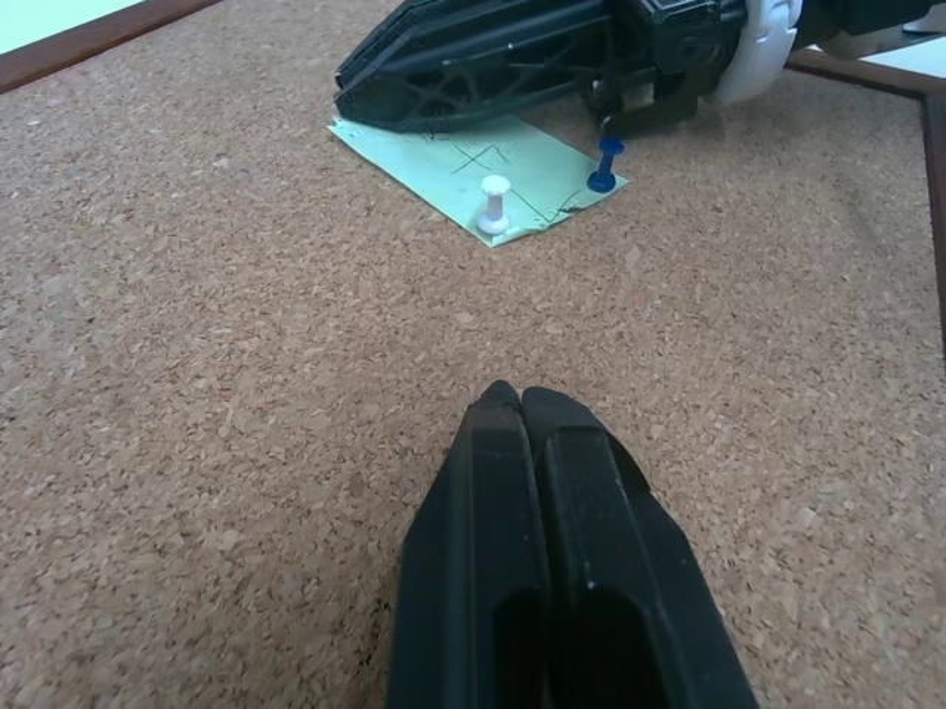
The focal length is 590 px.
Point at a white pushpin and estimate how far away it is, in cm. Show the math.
Location: (494, 222)
Endpoints: (493, 234), (495, 175)
Apparent size = sqrt((495 - 493)^2 + (234 - 175)^2) = 59 px
Real size: about 1.4 cm
Depth = focal length * real size / apparent size = 590 * 1.4 / 59 = 14.0 cm
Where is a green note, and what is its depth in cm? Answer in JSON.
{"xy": [445, 169], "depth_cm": 15.7}
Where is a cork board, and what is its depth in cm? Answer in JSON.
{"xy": [252, 338], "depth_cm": 11.5}
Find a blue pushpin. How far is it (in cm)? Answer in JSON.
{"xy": [602, 180], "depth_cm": 15.7}
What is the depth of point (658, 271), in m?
0.137
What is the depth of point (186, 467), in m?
0.096
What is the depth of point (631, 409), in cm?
11.0
